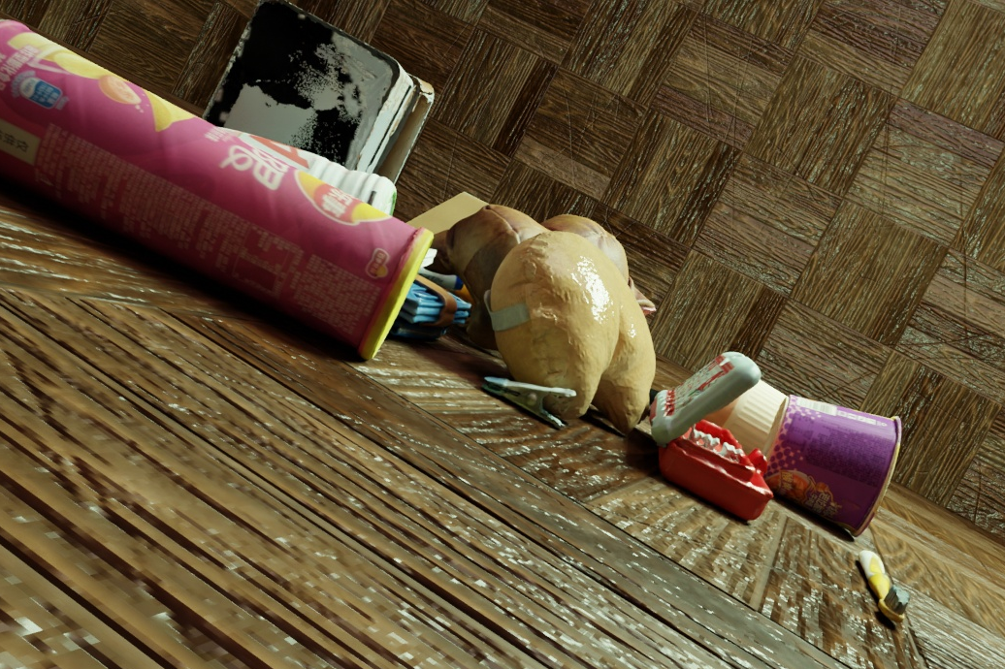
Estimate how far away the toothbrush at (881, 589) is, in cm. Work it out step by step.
Opposite edges: (858, 557), (904, 616)
True span across the view ≈ 4.7 cm
Apparent span = √((904 - 858)² + (616 - 557)²) = 75 px
Focal length ≈ 890 px
Depth = focal length × true span / apparent span = 890 × 4.7 / 75 = 55.8 cm
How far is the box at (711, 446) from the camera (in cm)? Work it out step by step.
Opposite edges: (738, 352), (739, 519)
True span across the view ≈ 12.0 cm
Apparent span = √((739 - 738)² + (519 - 352)²) = 167 px
Depth = focal length × true span / apparent span = 890 × 12.0 / 167 = 64.0 cm
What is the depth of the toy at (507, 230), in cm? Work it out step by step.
Opposite edges: (432, 264), (628, 264)
True span across the view ≈ 16.9 cm
Apparent span = 628 - 432 = 196 px
Depth = focal length × true span / apparent span = 890 × 16.9 / 196 = 76.7 cm
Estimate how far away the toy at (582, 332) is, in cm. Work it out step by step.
Opposite edges: (568, 233), (568, 420)
True span across the view ≈ 13.8 cm
Apparent span = 420 - 233 = 187 px
Depth = focal length × true span / apparent span = 890 × 13.8 / 187 = 65.7 cm
